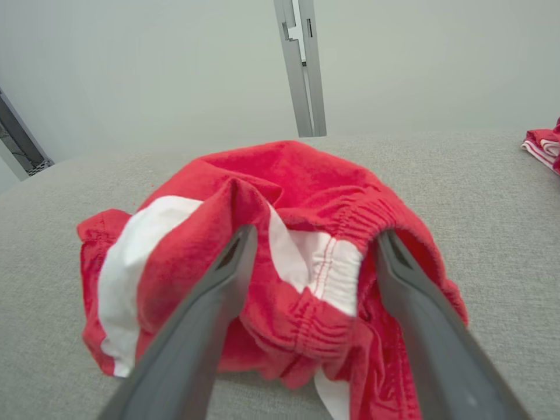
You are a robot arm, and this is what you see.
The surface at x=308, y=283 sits 3.9 inches from the camera.
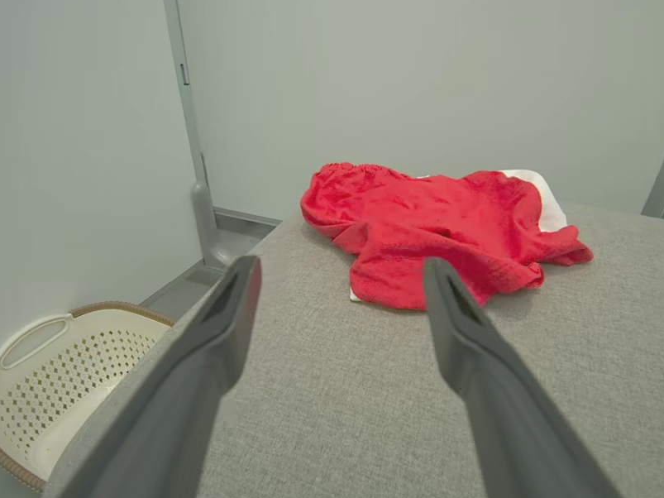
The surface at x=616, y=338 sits 10.6 inches from the camera.
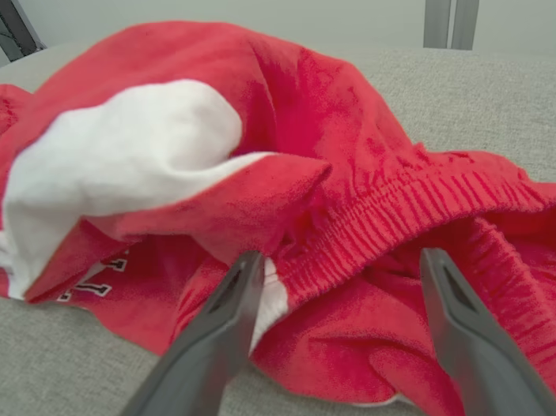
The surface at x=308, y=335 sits 4.5 inches from the camera.
